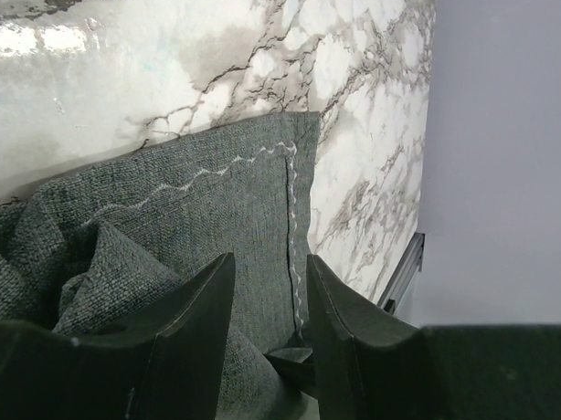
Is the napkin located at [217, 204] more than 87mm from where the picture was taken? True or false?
True

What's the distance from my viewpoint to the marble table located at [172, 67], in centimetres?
14.3cm

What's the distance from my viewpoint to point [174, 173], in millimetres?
148mm

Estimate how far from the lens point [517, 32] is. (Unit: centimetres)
52.2cm

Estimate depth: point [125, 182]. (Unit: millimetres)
129mm

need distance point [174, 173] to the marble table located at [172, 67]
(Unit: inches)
1.7in

